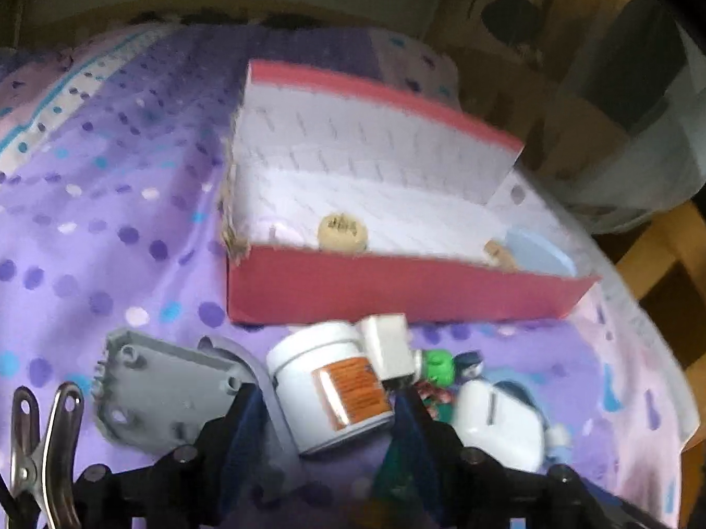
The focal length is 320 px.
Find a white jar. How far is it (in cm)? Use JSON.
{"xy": [328, 389], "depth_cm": 10.5}
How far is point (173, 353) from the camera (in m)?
0.11
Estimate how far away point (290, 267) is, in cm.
12.0
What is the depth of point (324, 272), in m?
0.12
